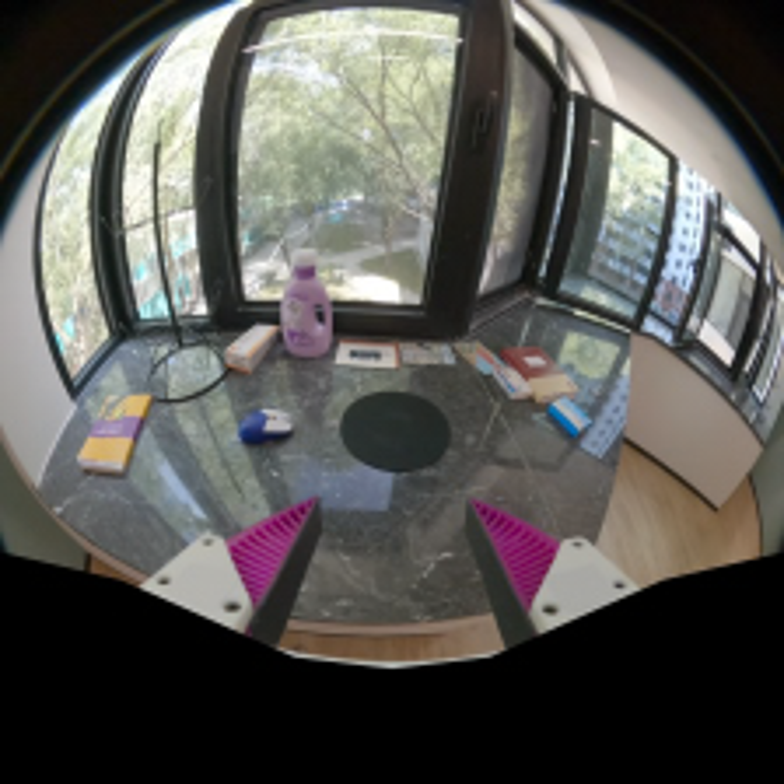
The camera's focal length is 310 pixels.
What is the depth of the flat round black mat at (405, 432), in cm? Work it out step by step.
True size ≈ 21.8 cm
Endpoints: (341, 432), (449, 432)
Apparent size = 449 - 341 = 108 px
Depth = focal length · true size / apparent size = 310 · 21.8 / 108 = 62.6 cm
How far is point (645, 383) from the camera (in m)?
1.444
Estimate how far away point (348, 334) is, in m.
0.861
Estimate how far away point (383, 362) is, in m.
0.781
